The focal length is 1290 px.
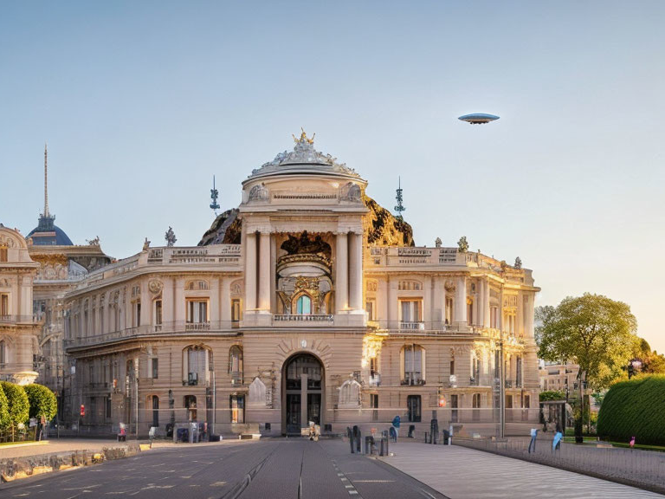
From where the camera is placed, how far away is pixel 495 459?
69261 mm

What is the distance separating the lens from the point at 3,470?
50.1 meters

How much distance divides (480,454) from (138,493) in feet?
120

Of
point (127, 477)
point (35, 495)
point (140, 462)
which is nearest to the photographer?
point (35, 495)

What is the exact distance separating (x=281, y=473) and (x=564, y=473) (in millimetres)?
12365

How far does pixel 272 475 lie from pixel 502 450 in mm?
27387

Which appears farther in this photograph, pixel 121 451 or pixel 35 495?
pixel 121 451

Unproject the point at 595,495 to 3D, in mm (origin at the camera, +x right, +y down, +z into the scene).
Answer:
(8616, 8078, 42538)

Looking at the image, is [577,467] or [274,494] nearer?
[274,494]

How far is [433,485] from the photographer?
4768 cm

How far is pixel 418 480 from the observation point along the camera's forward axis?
51087 millimetres

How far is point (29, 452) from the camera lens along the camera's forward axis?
75.2 m

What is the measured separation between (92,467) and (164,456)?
42.5ft

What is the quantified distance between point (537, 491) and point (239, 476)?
14.4 meters

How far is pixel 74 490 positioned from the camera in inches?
1756

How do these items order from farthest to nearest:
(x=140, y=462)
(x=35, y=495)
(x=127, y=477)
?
(x=140, y=462) > (x=127, y=477) > (x=35, y=495)

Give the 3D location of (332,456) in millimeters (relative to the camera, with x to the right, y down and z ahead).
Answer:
(-25, 11737, 73508)

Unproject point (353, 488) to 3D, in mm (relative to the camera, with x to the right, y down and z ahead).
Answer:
(754, 8485, 46016)

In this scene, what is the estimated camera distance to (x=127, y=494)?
43.1 metres

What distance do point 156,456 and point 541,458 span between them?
71.8ft

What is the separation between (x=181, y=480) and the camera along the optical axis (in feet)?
167

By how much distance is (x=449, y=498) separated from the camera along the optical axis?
4147cm

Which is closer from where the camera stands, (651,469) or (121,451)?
(651,469)
